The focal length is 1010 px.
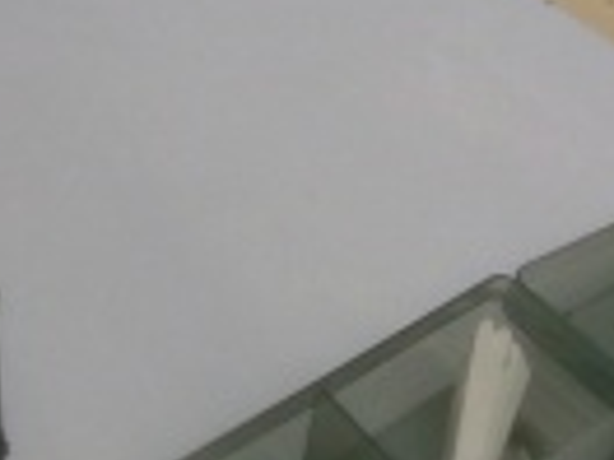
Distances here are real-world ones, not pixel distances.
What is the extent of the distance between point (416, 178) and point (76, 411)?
149 mm

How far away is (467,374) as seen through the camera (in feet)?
0.885

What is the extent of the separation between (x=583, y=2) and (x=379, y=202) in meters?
0.201

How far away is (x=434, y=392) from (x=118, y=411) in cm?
8.9

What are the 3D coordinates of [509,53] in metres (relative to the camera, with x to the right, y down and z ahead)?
(0.080, -0.071, 0.418)

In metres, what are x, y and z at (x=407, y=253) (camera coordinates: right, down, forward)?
(0.032, 0.008, 0.335)

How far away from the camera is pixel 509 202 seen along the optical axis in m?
0.357

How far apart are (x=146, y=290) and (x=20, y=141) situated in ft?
0.267

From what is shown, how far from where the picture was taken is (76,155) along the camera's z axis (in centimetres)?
34.8

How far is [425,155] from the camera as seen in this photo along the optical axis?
0.369m

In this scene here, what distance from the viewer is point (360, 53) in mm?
407

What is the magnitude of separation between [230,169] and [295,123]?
35 mm

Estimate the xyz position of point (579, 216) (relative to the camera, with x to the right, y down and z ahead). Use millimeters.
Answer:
(92, -4, 356)

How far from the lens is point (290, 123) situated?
37.2 centimetres

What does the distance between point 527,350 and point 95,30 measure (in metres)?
0.221

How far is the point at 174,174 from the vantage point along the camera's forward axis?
13.67 inches

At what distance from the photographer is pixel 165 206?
0.336m

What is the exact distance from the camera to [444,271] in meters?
0.330
